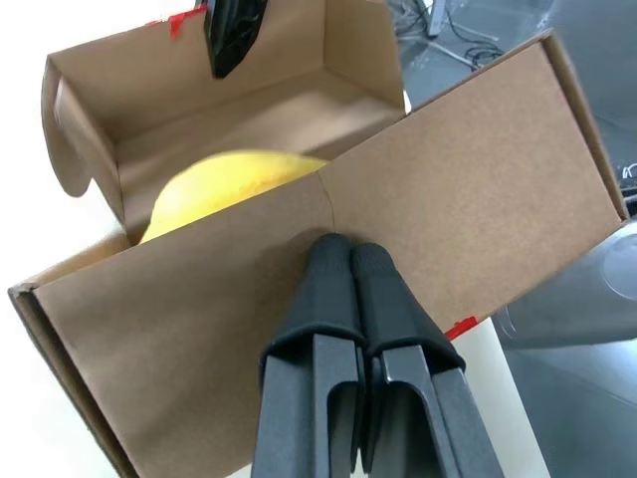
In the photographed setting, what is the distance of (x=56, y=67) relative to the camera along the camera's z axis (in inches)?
8.07

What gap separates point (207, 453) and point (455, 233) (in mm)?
91

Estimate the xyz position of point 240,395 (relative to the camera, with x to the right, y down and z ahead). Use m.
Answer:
(-0.019, 0.040, 0.099)

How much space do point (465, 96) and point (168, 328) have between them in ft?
0.341

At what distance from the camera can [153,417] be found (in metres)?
0.095

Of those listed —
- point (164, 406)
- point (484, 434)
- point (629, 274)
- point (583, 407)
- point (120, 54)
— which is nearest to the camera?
point (484, 434)

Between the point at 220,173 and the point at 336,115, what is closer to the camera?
the point at 220,173

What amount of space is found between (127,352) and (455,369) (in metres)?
0.073

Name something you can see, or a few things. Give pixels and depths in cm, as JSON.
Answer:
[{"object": "red tape", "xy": [461, 326], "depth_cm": 12.4}]

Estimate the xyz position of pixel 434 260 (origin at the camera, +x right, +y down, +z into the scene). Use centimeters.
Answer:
(3.5, 0.6, 11.8)

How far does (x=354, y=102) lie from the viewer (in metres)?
0.281

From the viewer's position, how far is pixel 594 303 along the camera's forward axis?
33.4 centimetres

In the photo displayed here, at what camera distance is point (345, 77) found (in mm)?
270

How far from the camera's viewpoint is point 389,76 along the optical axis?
24.2 centimetres

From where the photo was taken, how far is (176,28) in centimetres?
21.5

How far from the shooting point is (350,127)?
26.8 centimetres

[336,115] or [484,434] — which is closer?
[484,434]

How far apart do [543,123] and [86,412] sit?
0.495 feet
